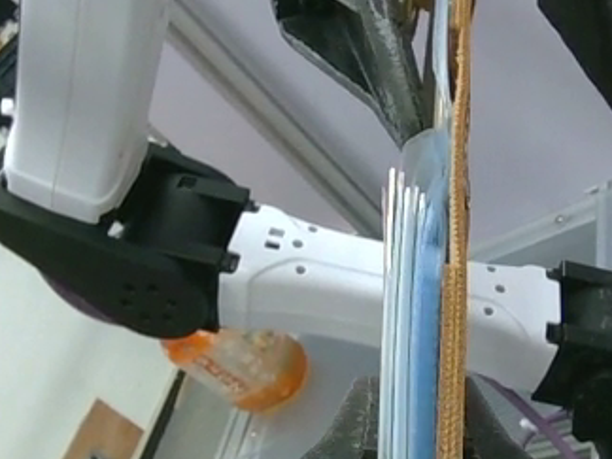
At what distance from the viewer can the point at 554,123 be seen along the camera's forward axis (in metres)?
0.68

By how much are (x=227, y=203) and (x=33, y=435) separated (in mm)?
2426

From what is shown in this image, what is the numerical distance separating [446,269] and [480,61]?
600 mm

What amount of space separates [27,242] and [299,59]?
14.06 inches

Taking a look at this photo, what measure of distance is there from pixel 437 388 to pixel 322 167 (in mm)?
665

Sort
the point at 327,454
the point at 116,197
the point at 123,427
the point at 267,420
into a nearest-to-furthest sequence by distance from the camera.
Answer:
the point at 327,454 < the point at 116,197 < the point at 267,420 < the point at 123,427

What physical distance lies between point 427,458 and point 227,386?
2.508ft

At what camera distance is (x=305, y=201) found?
2.605 ft

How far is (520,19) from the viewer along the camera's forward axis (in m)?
0.62

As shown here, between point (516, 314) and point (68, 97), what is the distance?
25.5 centimetres

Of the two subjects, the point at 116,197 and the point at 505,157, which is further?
the point at 505,157

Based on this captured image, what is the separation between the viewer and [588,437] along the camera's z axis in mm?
443

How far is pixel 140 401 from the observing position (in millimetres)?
2911

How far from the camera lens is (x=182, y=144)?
0.79 meters

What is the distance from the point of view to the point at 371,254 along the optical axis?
43.2cm

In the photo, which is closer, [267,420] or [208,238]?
[208,238]

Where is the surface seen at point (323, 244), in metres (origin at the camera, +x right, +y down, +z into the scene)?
(0.011, 0.009, 0.432)

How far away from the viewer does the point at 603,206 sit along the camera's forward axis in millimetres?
690

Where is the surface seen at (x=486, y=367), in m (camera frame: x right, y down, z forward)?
(0.107, 0.082, 0.427)

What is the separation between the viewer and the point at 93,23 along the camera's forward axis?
0.34 m

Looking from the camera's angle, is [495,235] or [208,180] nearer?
[208,180]

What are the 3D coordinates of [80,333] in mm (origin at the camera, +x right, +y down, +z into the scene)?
(-817, 387, 2840)

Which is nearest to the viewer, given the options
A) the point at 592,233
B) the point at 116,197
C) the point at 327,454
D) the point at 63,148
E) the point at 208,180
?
the point at 327,454
